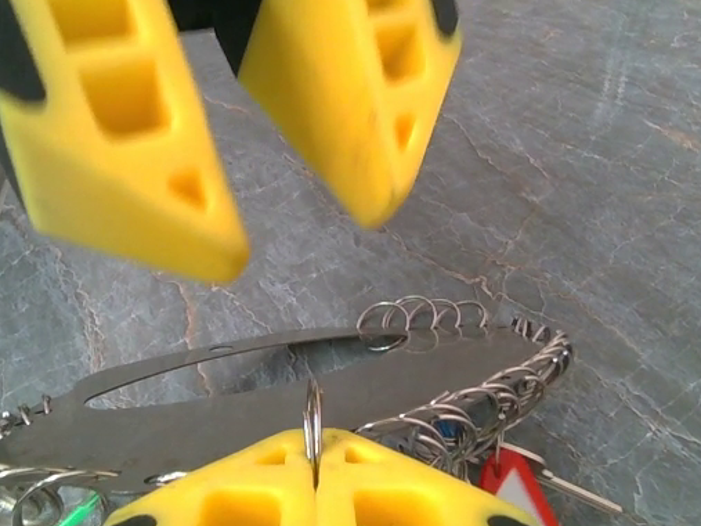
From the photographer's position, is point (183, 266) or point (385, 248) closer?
point (183, 266)

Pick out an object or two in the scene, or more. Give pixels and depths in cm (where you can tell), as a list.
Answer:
- grey marbled counter (620, 134): 31.9 cm
- keyring (454, 370)
- red key (523, 487)

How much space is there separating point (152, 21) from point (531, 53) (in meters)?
0.386

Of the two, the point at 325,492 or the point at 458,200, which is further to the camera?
the point at 458,200

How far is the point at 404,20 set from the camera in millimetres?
99

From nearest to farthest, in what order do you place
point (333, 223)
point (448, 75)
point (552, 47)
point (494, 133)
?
1. point (448, 75)
2. point (333, 223)
3. point (494, 133)
4. point (552, 47)

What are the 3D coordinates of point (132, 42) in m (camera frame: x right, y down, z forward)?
(-0.031, -0.031, 0.074)

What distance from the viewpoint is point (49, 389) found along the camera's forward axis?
0.723ft

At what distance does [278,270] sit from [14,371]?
125mm

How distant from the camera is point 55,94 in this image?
68mm

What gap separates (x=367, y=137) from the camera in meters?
0.100

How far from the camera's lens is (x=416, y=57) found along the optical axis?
103 millimetres

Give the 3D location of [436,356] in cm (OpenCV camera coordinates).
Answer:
(3.3, 3.6, 21.0)

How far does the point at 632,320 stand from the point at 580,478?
75mm

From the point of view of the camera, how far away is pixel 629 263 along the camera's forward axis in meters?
0.247

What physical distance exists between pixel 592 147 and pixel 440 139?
8.5cm

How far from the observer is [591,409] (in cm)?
19.8

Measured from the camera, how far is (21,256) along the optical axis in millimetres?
283
